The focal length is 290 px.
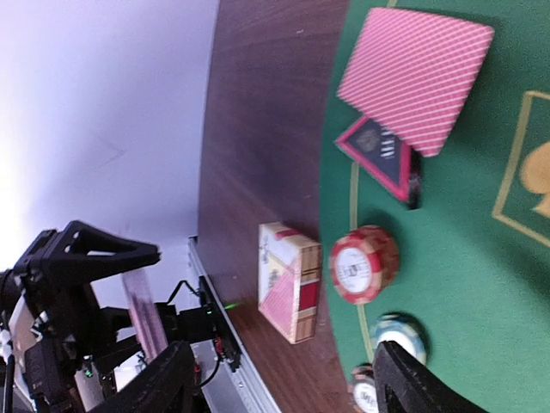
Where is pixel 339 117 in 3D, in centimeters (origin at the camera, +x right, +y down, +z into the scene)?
(4.0, -5.8, 18.7)

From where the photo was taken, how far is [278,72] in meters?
0.256

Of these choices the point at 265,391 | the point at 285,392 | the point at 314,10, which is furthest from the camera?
the point at 265,391

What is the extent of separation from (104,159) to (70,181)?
8.6cm

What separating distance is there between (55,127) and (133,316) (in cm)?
44.8

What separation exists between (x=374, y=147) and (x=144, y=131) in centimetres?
46.7

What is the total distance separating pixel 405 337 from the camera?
14.1 centimetres

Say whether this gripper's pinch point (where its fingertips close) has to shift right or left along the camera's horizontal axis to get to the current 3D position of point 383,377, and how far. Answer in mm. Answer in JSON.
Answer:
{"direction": "right", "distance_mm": 36}

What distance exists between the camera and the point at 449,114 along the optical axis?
0.103m

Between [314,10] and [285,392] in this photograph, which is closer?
[314,10]

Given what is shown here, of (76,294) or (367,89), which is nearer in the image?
(367,89)

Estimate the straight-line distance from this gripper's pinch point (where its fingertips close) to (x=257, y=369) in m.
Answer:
0.323

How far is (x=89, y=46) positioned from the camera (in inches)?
14.70

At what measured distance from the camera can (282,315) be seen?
0.790ft

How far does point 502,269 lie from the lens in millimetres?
99

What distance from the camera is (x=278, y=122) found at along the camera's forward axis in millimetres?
263

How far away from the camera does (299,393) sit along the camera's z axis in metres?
0.265

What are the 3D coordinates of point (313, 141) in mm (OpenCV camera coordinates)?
(26, -48, 219)

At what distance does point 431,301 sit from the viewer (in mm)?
133

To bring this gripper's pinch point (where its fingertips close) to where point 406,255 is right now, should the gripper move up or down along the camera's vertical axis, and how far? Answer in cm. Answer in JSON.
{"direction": "up", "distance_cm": 2.7}

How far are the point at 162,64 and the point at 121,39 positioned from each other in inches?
3.55

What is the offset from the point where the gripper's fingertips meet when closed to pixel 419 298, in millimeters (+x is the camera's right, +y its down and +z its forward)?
(75, -4, 48)

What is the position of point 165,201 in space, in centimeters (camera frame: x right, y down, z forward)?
(-23.8, -0.6, 57.9)

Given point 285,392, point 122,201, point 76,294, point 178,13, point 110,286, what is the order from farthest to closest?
point 110,286 → point 122,201 → point 178,13 → point 285,392 → point 76,294

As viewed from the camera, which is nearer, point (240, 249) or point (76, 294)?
point (76, 294)

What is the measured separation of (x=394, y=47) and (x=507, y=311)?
14.1 centimetres

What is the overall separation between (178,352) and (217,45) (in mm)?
438
